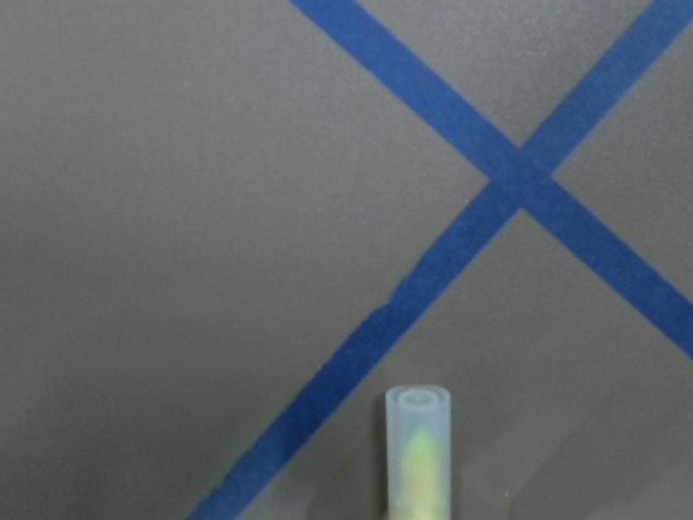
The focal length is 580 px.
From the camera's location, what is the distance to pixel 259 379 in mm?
150

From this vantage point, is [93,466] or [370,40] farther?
[93,466]

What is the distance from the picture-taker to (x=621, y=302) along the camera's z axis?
0.143 m

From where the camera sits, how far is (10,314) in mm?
150

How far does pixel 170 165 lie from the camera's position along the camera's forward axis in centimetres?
14.2

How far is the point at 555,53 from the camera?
13.4 cm

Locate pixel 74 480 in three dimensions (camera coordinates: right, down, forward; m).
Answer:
(-0.072, 0.058, 0.157)

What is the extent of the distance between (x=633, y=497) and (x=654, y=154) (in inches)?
3.50

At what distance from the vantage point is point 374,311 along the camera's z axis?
146 mm

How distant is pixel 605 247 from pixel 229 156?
0.095 metres

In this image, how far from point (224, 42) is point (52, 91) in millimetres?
44

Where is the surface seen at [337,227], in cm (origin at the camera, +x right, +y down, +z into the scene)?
(-0.2, -0.8, 14.3)

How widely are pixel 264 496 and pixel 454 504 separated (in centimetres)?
5.0

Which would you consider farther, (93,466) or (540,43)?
(93,466)

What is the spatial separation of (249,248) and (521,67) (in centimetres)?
7.9

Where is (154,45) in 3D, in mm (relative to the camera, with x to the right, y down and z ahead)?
(-46, -51, 138)

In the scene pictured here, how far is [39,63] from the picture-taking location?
140mm

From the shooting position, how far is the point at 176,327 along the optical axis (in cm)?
14.9

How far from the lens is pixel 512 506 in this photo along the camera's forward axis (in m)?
0.153

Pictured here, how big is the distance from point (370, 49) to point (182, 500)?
0.411 ft
